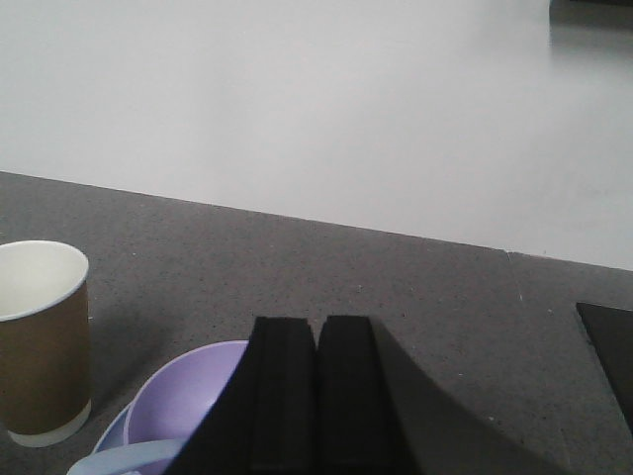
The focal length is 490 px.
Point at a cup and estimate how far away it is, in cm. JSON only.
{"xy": [45, 341], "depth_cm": 31.5}
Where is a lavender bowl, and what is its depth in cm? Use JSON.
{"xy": [179, 395], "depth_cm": 36.1}
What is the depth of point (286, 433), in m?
0.074
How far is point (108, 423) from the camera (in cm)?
38.4
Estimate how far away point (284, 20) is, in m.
0.589
